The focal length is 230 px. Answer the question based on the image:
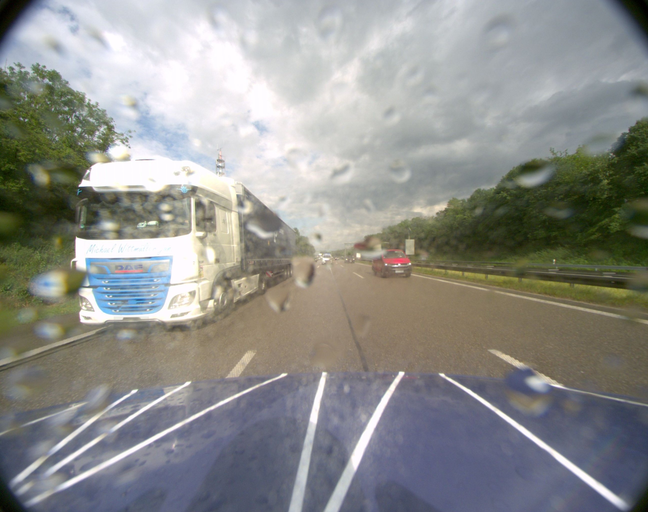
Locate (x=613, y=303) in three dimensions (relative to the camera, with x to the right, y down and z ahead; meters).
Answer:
(7.74, 1.21, 6.10)

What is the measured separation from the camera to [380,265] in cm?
1623

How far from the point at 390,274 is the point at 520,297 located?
322 inches

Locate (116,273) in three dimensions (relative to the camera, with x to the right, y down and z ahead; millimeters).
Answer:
(-4169, 294, 4538)

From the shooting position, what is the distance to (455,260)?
55654mm

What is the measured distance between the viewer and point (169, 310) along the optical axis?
14.9 ft

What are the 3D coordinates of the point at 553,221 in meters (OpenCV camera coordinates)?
(38.49, -6.31, 38.41)

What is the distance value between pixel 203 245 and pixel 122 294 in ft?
5.94

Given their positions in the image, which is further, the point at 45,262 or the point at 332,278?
the point at 332,278

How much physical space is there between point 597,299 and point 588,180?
38655mm

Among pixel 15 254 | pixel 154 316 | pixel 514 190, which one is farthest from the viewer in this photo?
pixel 514 190

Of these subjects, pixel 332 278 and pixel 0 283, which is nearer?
pixel 0 283

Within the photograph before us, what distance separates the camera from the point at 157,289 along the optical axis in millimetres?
4540

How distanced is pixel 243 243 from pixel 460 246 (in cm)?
6891

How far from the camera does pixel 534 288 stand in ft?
29.4

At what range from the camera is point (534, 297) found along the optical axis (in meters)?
8.04

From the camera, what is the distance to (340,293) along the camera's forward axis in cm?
1043

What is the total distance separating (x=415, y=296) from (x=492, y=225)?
170 feet

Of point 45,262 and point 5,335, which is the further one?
point 45,262

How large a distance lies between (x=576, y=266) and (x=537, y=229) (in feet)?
62.6

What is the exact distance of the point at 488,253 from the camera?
48789 millimetres

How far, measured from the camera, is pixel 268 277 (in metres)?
11.5

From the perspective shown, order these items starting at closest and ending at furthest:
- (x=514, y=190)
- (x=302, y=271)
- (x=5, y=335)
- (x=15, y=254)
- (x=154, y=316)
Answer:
(x=154, y=316), (x=5, y=335), (x=15, y=254), (x=302, y=271), (x=514, y=190)
